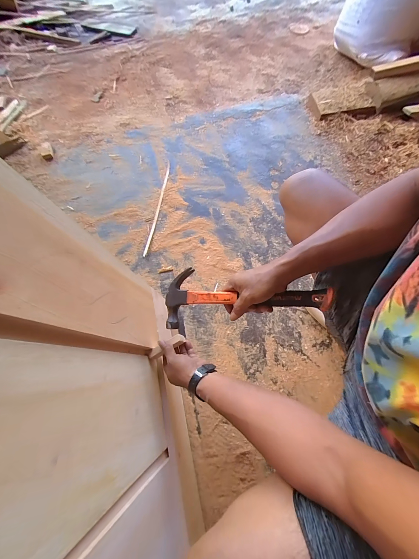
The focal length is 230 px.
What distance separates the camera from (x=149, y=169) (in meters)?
1.059

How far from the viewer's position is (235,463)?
0.612 metres

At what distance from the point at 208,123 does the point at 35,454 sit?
1322 mm

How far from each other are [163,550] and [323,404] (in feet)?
1.623

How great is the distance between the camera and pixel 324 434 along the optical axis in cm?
29.6

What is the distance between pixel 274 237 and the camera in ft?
2.892

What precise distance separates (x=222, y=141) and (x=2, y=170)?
1038 mm

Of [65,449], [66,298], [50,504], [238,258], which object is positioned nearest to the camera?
[50,504]

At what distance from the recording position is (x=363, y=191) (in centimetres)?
94.8

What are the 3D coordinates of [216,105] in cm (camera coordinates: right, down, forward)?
(3.7, -90.6, 120.5)

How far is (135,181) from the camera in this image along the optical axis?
3.372 feet

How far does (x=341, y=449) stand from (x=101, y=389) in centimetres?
31.8

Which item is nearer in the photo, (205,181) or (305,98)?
(205,181)

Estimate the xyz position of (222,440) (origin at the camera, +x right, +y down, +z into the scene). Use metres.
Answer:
(0.035, 0.440, 0.630)

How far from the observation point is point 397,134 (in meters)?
1.002

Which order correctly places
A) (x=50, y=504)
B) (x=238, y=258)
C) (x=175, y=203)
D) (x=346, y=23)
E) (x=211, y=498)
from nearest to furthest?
(x=50, y=504) < (x=211, y=498) < (x=238, y=258) < (x=175, y=203) < (x=346, y=23)

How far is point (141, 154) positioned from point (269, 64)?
38.72 inches

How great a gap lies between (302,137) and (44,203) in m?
1.161

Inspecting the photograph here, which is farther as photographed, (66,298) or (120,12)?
(120,12)

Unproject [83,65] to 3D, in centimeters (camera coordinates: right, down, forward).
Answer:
(-75.4, -128.1, 138.1)

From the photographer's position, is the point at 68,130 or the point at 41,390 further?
the point at 68,130

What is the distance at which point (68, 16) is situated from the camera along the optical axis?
1.731m

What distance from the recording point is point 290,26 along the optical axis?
1582mm
